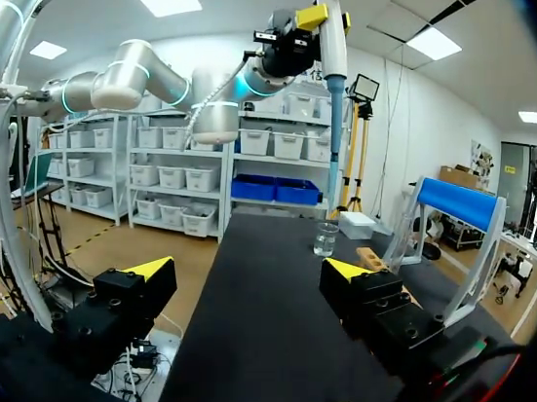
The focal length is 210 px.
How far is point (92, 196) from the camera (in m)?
2.247
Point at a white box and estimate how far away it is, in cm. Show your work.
Pixel: (287, 143)
Edges: (275, 145), (301, 147)
Apparent span = sqrt((301 - 275)**2 + (147 - 145)**2) = 26 px
Real span ~ 24.4 cm
Depth = focal length * real span / apparent span = 210 * 24.4 / 26 = 197.1 cm
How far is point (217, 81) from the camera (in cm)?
36.8
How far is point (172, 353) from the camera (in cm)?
68.7
